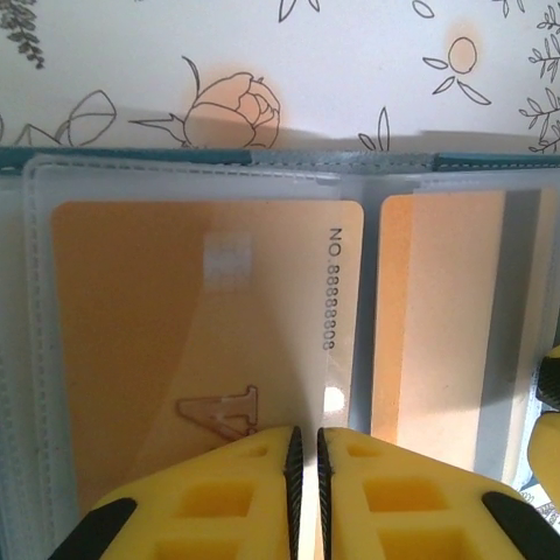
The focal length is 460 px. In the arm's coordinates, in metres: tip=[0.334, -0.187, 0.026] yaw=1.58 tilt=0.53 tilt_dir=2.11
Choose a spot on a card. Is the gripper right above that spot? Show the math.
Card: pixel (209, 312)
Where the gripper would land: (306, 444)
Error right in the picture ≈ -0.019 m
Error up in the picture ≈ 0.031 m
Picture right, in the arm's axes = (cos(yaw), sin(yaw)) = (cos(1.58), sin(1.58)) = (-0.009, 1.000)
Picture up, in the arm's axes = (-sin(yaw), cos(yaw)) = (-1.000, -0.009)
Move = error right · picture right + error up · picture up = -0.019 · (-0.009, 1.000) + 0.031 · (-1.000, -0.009) = (-0.031, -0.019) m
Goal = tip + move = (0.334, -0.187) + (-0.031, -0.019) = (0.303, -0.206) m
Distance to move = √((-0.031)² + (-0.019)²) = 0.036 m
Lined up (within 0.02 m)? 0.036 ≥ 0.02, so no
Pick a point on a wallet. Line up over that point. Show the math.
Wallet: pixel (137, 309)
Where the gripper would land: (306, 444)
Error right in the picture ≈ -0.031 m
Error up in the picture ≈ 0.033 m
Picture right, in the arm's axes = (cos(yaw), sin(yaw)) = (cos(1.58), sin(1.58)) = (-0.009, 1.000)
Picture up, in the arm's axes = (-sin(yaw), cos(yaw)) = (-1.000, -0.009)
Move = error right · picture right + error up · picture up = -0.031 · (-0.009, 1.000) + 0.033 · (-1.000, -0.009) = (-0.033, -0.031) m
Goal = tip + move = (0.334, -0.187) + (-0.033, -0.031) = (0.301, -0.218) m
Distance to move = √((-0.033)² + (-0.031)²) = 0.045 m
Lined up before moving (within 0.02 m)? 0.045 ≥ 0.02, so no
